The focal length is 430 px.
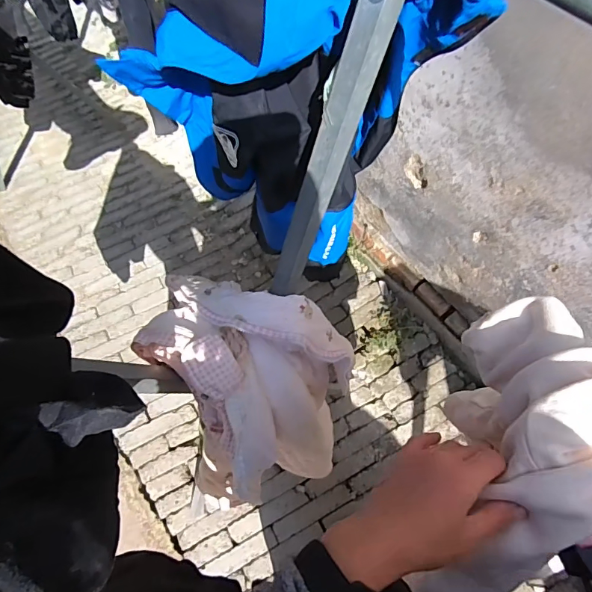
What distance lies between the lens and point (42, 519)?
0.213m

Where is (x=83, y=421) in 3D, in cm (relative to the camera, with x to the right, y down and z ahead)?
(-12.8, 7.6, 25.7)

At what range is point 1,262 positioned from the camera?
56.4 centimetres

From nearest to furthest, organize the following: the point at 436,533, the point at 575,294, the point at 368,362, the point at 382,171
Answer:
1. the point at 436,533
2. the point at 575,294
3. the point at 382,171
4. the point at 368,362

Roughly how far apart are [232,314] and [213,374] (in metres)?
0.081

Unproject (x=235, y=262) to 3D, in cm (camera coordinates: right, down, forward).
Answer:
(-22.7, -12.1, 161.0)

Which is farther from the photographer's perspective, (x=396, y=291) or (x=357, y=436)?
(x=396, y=291)

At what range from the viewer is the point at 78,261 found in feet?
5.379

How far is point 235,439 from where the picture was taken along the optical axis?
54.4cm

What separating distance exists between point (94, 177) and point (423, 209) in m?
1.377

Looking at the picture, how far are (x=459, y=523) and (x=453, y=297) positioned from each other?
1.104m

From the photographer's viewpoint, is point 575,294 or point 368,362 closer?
point 575,294

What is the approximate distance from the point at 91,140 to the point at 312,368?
1751 millimetres

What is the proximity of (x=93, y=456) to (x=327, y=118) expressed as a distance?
34.9 cm

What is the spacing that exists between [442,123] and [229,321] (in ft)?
2.325

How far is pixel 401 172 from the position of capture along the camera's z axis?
117.4 centimetres

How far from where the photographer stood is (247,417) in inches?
21.70

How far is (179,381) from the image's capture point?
1.805 feet

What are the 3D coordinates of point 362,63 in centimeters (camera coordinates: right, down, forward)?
(5.6, -19.4, 36.9)

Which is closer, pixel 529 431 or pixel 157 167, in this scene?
pixel 529 431

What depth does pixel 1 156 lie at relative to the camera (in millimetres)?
1762

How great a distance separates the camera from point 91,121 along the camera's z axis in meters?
1.947

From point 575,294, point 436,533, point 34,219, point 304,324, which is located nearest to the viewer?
point 436,533
